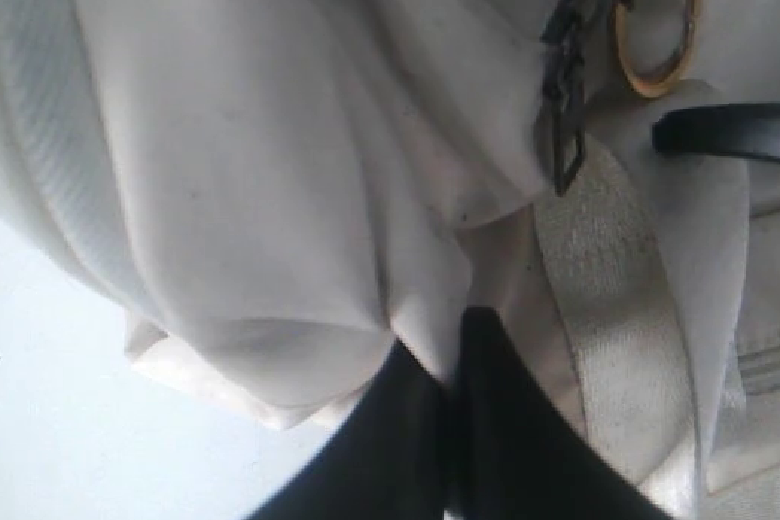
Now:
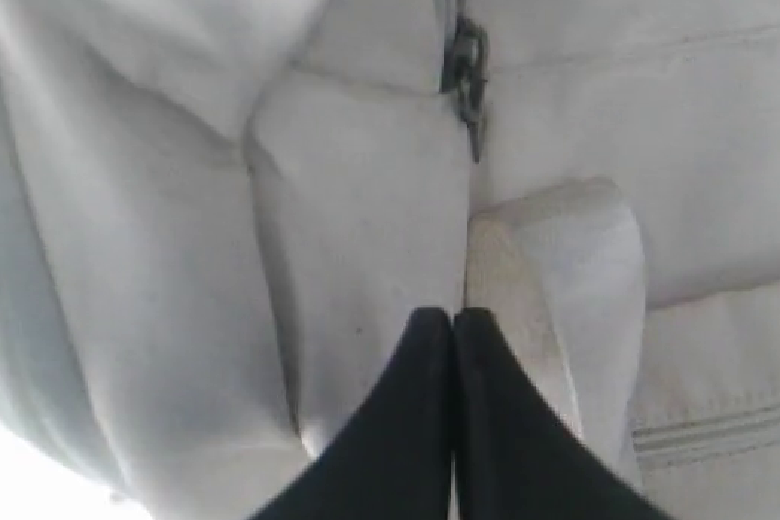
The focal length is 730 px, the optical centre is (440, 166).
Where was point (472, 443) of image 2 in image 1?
on the gripper
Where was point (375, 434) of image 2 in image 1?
on the gripper
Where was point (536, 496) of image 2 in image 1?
on the gripper
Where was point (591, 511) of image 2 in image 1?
on the gripper
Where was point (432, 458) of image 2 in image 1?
on the gripper
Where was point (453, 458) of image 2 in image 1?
on the gripper
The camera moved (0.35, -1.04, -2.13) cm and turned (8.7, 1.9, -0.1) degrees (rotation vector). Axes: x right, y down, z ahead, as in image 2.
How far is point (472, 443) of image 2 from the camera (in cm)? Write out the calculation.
Same point in image 1: it moves with the camera, so can't triangulate
Estimated depth ~ 8.0 cm
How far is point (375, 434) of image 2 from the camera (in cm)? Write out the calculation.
Same point in image 1: it moves with the camera, so can't triangulate
Estimated depth ~ 8.0 cm
